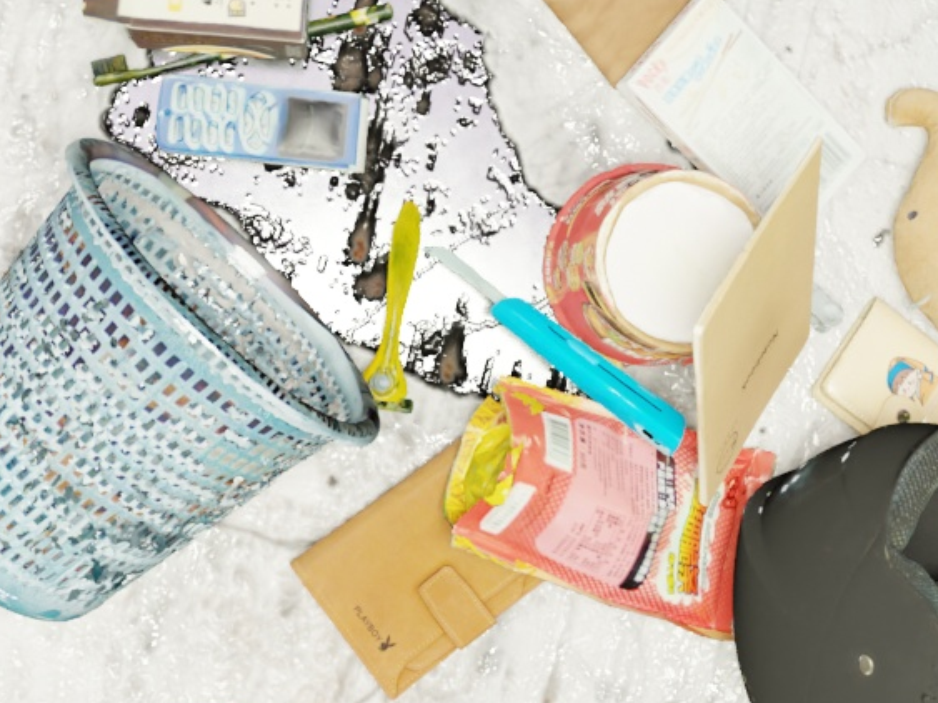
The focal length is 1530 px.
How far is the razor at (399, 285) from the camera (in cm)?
95.1
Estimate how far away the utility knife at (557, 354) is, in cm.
95.3
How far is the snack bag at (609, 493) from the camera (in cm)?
95.0
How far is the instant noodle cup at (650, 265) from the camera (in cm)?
94.9
